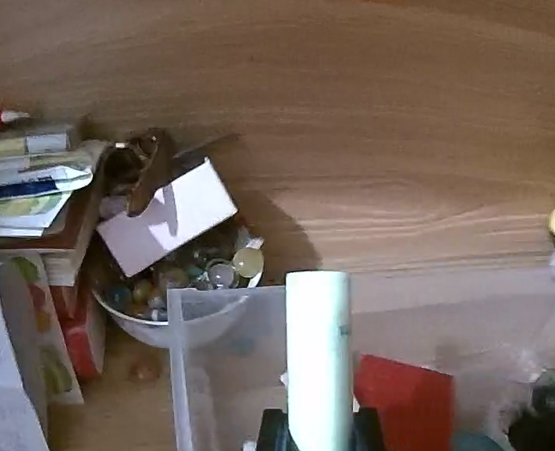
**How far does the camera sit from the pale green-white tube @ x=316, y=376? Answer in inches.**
4.1

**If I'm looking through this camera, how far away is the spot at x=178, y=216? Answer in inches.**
10.1

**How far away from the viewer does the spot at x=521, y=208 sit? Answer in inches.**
15.6

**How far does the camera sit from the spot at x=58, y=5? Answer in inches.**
9.7

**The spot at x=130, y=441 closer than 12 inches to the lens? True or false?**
true

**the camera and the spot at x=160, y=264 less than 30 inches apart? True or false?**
true

